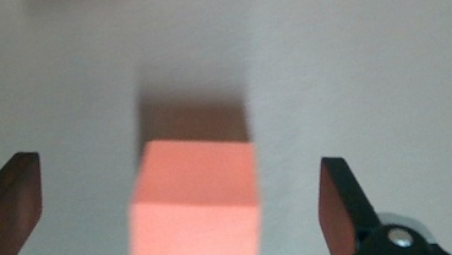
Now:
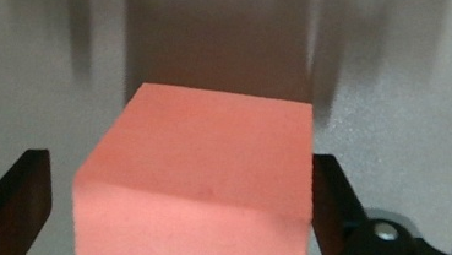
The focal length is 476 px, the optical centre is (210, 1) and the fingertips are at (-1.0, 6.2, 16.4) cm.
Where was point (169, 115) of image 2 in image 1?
[173, 159]
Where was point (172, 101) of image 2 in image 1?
[172, 150]
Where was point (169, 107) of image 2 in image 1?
[172, 154]
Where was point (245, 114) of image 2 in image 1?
[214, 157]
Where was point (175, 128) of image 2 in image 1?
[177, 170]
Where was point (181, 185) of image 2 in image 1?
[190, 199]
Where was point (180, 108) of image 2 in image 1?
[178, 154]
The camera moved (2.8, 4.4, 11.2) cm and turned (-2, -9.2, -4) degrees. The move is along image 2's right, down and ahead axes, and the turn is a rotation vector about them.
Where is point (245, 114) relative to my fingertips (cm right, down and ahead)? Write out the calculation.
Match in image 1: (214, 157)
Lens distortion: small
With the camera's turn undone = (214, 157) rotated by (2, 9.2, 4) degrees = (280, 143)
Shift in x = 280 - 245 = 35 px
Pixels from centre = 280 - 210 = 70 px
Depth = (focal length × move right - pixels from centre × move ahead) / shift = (476 × 2.8 - 70 × 11.2) / 35 = (1332.8 - 784) / 35 = 548.8 / 35 = 15.7 cm
Right of the camera = (x - centre x) × depth / focal length = (245 - 210) × 15.7 / 476 = 1.2 cm
Down from the camera = (y - centre y) × depth / focal length = (114 - 1) × 15.7 / 476 = 3.7 cm
From the fingertips = (right, down, depth) - fingertips = (1.2, 3.7, 15.7) - (-1.0, 6.2, 16.4) = (2.2, -2.5, -0.7) cm
Between the fingers? no
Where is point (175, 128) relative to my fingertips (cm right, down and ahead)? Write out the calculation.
Match in image 1: (177, 170)
Lens distortion: small
With the camera's turn undone = (177, 170) rotated by (2, 9.2, 4) degrees = (242, 151)
Shift in x = 242 - 175 = 67 px
Pixels from centre = 242 - 210 = 32 px
Depth = (focal length × move right - pixels from centre × move ahead) / shift = (476 × 2.8 - 32 × 11.2) / 67 = (1332.8 - 358.4) / 67 = 974.4 / 67 = 14.5 cm
Right of the camera = (x - centre x) × depth / focal length = (175 - 210) × 14.5 / 476 = -1.1 cm
Down from the camera = (y - centre y) × depth / focal length = (128 - 1) × 14.5 / 476 = 3.9 cm
From the fingertips = (right, down, depth) - fingertips = (-1.1, 3.9, 14.5) - (-1.0, 6.2, 16.4) = (-0.1, -2.3, -1.9) cm
Between the fingers? no
